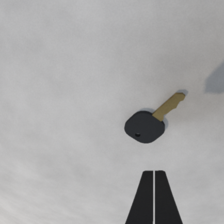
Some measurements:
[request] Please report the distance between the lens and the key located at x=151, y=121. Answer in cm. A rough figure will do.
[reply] ~15 cm
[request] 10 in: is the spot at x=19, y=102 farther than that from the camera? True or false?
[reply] False
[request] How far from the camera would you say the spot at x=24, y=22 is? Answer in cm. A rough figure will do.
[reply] ~12 cm
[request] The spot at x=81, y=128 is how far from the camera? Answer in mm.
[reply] ~171 mm
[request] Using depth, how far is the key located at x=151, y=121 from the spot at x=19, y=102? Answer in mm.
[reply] ~105 mm
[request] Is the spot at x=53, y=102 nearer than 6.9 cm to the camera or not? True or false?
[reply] False
